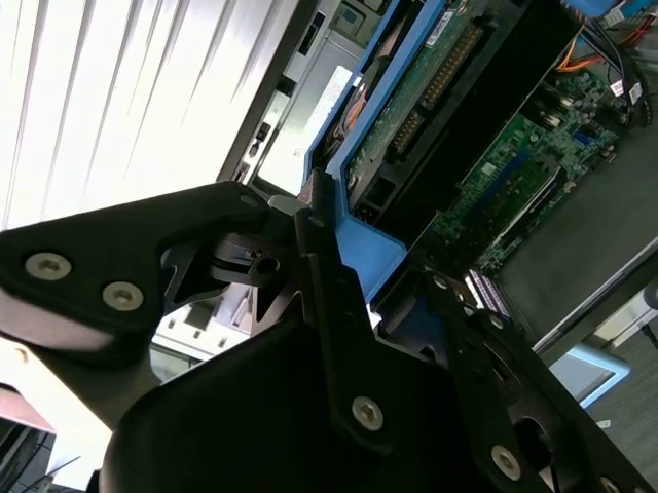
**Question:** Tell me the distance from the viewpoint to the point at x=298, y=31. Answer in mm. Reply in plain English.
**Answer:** The point at x=298, y=31 sits 252 millimetres from the camera.

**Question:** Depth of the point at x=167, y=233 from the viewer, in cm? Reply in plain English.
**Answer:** In camera coordinates, the point at x=167, y=233 has a depth of 8.5 centimetres.

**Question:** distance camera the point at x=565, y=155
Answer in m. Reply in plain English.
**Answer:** Seen from the camera, the point at x=565, y=155 lies at a depth of 0.449 metres.

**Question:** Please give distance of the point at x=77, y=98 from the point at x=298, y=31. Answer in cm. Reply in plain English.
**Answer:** The estimated distance from the point at x=298, y=31 to the point at x=77, y=98 is 31.1 centimetres.

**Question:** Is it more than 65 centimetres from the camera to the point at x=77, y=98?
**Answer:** no

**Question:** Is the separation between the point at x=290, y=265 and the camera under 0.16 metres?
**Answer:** yes

